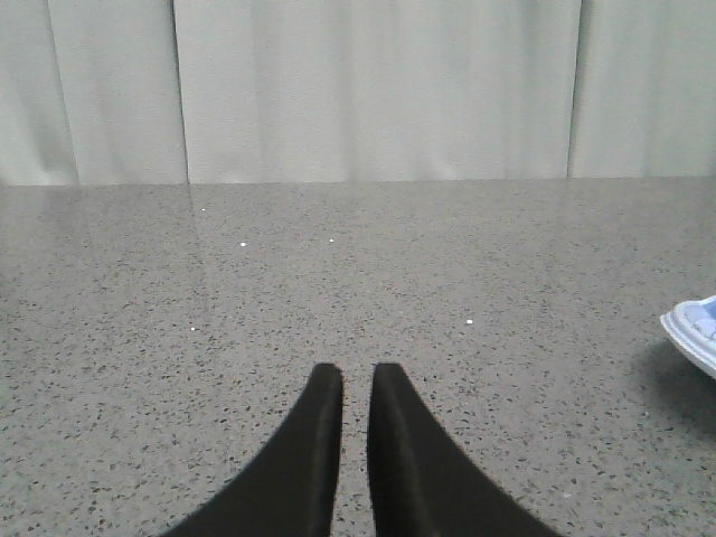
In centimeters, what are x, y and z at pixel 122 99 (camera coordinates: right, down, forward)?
(-24.3, -15.1, 57.2)

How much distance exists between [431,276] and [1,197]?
0.46 metres

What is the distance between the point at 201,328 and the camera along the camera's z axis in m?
0.32

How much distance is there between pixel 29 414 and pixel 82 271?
16.5cm

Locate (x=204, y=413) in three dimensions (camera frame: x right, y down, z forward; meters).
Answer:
(-0.071, 0.076, 0.254)

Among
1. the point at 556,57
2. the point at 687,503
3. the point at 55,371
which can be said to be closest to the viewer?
the point at 687,503

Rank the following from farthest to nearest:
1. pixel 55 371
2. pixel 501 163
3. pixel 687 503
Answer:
pixel 501 163
pixel 55 371
pixel 687 503

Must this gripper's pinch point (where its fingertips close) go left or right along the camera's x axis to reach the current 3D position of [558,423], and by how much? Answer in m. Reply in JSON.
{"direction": "right", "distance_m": 0.089}

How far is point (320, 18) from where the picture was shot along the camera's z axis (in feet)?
1.84

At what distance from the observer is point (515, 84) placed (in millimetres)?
607

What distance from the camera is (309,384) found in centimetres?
10.0

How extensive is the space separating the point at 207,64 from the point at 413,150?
23.9cm

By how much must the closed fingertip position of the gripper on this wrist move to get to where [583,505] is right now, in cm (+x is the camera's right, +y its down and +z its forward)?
(8.3, 6.3, 8.9)

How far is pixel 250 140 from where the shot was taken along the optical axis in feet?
1.96

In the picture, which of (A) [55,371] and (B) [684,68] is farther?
(B) [684,68]

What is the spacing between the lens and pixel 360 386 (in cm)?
27.2

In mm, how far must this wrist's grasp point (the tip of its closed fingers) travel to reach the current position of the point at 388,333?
202

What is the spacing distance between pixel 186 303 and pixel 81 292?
0.248 feet

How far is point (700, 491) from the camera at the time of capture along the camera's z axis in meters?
0.21

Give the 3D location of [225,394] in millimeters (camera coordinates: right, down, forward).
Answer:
(-64, 71, 267)

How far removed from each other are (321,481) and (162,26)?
0.57m

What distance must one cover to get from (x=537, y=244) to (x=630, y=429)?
0.717ft

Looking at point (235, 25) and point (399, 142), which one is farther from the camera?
point (399, 142)

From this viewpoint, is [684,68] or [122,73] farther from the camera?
[684,68]

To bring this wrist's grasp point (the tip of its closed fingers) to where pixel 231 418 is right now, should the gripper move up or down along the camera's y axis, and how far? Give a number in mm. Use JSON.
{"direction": "down", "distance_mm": 45}

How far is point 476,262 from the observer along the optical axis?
41.2 centimetres

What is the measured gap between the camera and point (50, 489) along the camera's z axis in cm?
21.3
